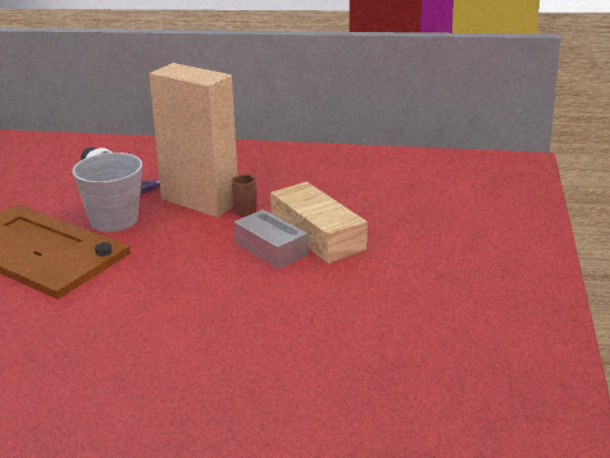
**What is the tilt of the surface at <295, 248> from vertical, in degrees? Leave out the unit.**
0

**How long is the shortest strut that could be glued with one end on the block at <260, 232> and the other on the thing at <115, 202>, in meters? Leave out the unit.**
0.135

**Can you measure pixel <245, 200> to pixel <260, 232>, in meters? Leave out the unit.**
0.098

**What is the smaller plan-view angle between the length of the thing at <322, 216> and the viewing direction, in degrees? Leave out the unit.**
32

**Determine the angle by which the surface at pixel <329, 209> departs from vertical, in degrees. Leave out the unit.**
90

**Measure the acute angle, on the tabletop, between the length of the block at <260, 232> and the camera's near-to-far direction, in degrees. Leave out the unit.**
41

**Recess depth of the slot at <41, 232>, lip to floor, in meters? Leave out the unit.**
0.005

